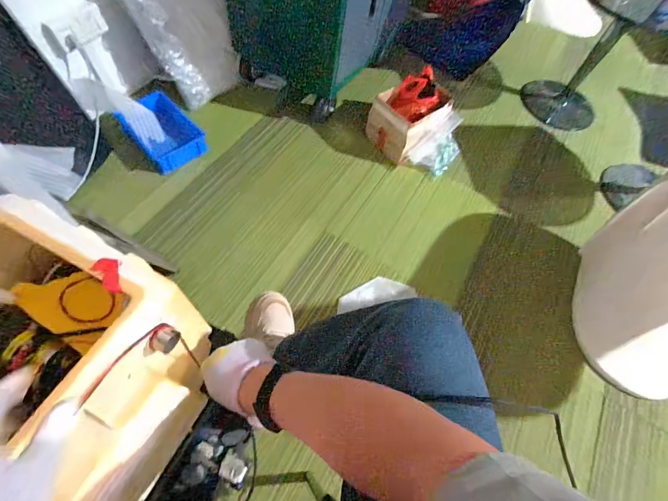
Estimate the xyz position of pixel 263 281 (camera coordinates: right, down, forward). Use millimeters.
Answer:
(-219, 95, 1052)

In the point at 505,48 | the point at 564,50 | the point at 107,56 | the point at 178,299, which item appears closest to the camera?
the point at 178,299

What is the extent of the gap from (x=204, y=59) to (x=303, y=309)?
106.9 centimetres

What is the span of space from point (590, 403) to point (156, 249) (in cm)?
138.6

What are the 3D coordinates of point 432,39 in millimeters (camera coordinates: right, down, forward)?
(409, -870, 1403)

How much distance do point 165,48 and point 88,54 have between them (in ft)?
0.800

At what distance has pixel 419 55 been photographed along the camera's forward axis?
1445 mm

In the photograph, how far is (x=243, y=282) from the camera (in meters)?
1.050

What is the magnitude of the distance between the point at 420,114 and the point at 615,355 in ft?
3.957

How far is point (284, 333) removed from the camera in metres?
0.705

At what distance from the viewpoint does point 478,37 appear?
1387mm

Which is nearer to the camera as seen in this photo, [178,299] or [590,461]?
[178,299]

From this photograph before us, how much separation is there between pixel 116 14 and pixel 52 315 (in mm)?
1144

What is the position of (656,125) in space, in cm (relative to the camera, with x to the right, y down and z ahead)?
(171.4, -66.5, 180.4)

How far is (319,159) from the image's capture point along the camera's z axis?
134.3 cm

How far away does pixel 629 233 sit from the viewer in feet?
3.810

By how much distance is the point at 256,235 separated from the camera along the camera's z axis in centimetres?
117.9

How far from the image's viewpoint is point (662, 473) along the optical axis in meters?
0.849

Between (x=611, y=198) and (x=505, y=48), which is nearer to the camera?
(x=611, y=198)

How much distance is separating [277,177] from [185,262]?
1.534 ft

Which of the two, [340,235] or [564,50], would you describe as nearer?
[340,235]

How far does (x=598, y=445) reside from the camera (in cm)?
93.8

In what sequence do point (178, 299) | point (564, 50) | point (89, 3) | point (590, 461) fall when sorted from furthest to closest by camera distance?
point (564, 50) > point (89, 3) > point (590, 461) > point (178, 299)
